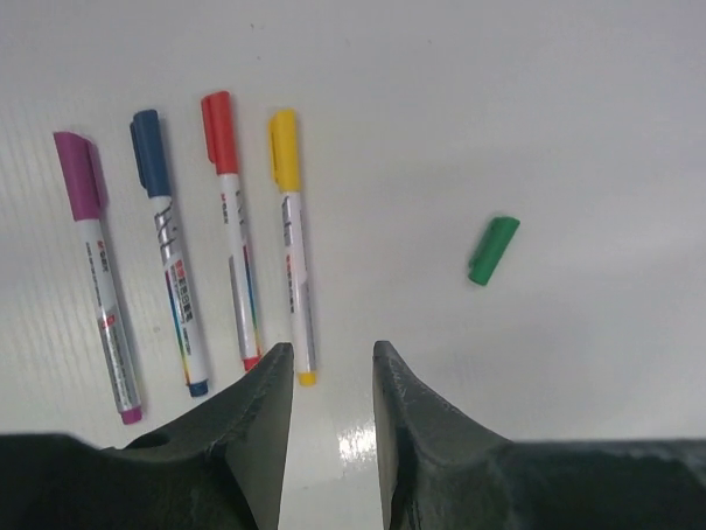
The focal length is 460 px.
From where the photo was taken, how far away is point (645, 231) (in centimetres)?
28.1

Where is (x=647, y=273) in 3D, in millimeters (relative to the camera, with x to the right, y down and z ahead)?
(185, 5, 281)

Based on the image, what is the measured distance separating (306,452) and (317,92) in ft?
0.628

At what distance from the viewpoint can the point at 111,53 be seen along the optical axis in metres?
0.223

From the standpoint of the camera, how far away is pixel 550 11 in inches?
10.55

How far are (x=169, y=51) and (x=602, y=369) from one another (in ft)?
0.994

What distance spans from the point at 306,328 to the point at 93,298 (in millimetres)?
103

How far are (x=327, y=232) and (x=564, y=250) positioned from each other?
0.143 m

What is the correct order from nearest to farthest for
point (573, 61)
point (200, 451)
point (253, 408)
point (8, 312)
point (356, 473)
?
point (200, 451)
point (253, 408)
point (8, 312)
point (356, 473)
point (573, 61)

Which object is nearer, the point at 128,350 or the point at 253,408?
the point at 253,408

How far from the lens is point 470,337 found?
0.258 m

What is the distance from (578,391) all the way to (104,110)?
304 millimetres

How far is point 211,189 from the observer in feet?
0.758

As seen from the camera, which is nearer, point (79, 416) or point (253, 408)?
point (253, 408)

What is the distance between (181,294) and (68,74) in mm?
119

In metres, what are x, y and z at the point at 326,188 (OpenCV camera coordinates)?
(-0.014, -0.041, 0.243)

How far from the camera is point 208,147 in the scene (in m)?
0.224

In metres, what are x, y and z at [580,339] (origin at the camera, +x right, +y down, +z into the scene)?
(0.138, 0.045, 0.272)

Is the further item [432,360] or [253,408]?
[432,360]

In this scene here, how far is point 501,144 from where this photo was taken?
262 millimetres

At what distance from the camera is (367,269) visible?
247mm

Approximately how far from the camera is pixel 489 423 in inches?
10.21

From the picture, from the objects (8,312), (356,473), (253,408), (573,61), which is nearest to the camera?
(253,408)
